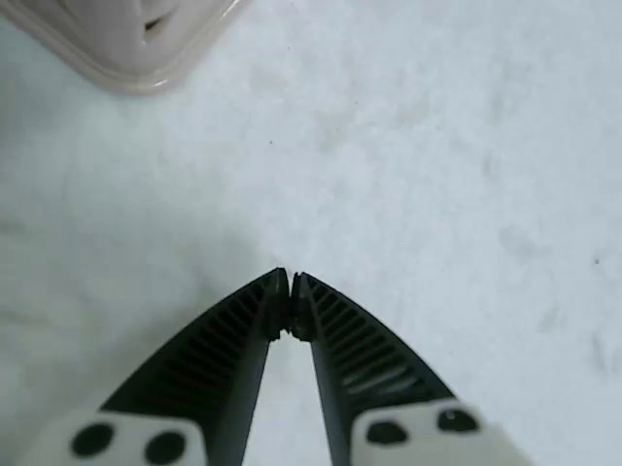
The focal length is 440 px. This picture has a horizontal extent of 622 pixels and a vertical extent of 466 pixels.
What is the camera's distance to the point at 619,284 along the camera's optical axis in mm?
243

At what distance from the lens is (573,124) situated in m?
0.232

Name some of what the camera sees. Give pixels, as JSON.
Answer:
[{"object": "basket", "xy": [127, 49]}]

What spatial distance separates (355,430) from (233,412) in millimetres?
27

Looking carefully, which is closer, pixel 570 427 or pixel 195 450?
pixel 195 450

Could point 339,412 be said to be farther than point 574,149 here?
No

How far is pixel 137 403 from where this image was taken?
85mm

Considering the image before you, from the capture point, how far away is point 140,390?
88 millimetres

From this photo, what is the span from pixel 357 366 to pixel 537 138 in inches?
7.30

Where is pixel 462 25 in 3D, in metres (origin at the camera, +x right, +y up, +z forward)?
(0.074, 0.096, 0.210)

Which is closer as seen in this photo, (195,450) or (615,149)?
(195,450)

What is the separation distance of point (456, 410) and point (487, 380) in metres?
0.154

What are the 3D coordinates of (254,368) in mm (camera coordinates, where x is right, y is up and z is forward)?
(-13, -35, 108)

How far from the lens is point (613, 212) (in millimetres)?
242

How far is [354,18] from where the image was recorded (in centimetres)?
19.5

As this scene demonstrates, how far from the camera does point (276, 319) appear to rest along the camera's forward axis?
0.413ft

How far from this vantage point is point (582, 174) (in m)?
0.235
